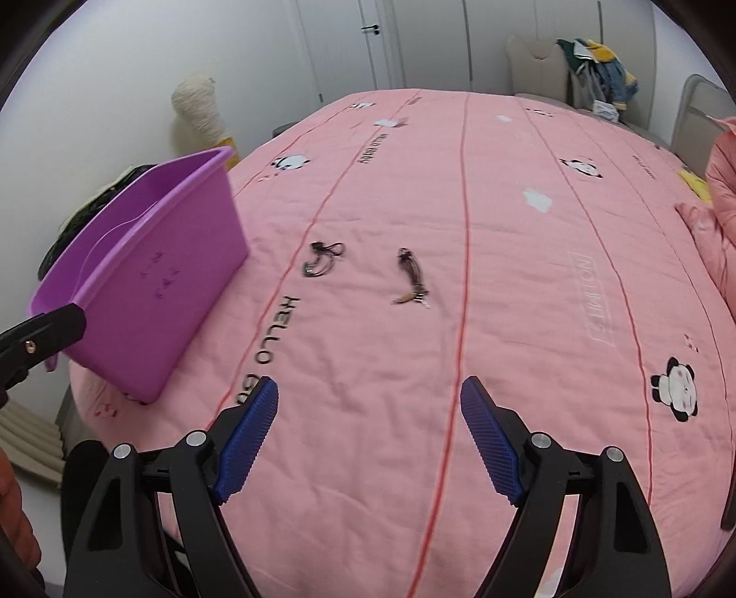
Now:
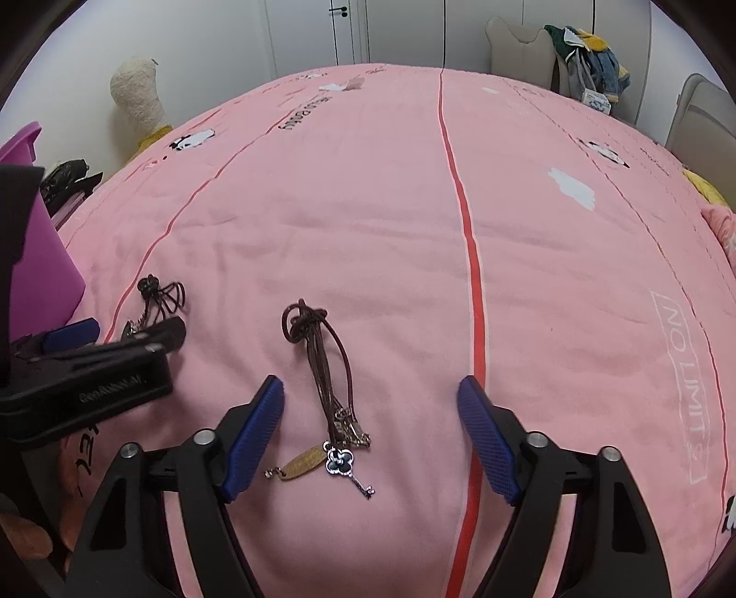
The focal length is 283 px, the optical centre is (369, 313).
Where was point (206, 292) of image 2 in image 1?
[355, 249]
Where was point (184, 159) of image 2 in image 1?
[295, 178]
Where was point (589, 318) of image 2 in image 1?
[522, 260]
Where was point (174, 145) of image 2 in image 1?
[275, 165]
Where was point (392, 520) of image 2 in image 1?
[439, 314]
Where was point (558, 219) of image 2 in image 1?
[518, 219]
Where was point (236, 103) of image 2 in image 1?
[310, 131]
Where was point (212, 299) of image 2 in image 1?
[360, 252]
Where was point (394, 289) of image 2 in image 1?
[437, 248]
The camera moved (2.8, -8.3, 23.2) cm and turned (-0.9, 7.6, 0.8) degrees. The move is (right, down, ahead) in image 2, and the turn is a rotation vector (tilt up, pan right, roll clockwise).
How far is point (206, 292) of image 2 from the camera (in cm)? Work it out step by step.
Same point in image 1: (355, 249)
Lens distortion: too large to triangulate
Estimated depth ≈ 15.4 cm
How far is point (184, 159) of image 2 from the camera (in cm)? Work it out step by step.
Same point in image 1: (295, 178)
Lens distortion: too large to triangulate
Estimated depth ≈ 29.9 cm
